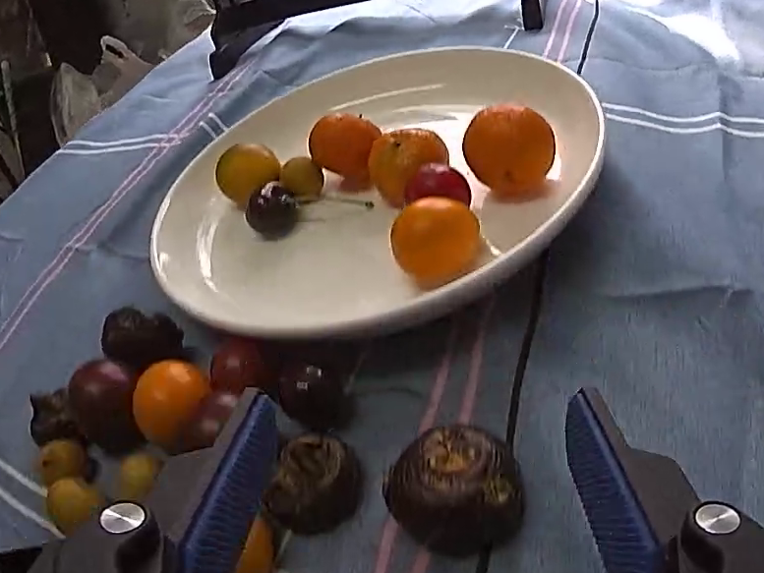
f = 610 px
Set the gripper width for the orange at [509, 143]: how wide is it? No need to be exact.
approx. 5 cm

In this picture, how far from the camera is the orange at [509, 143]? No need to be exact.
approx. 28 cm

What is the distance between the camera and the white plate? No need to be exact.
approx. 29 cm

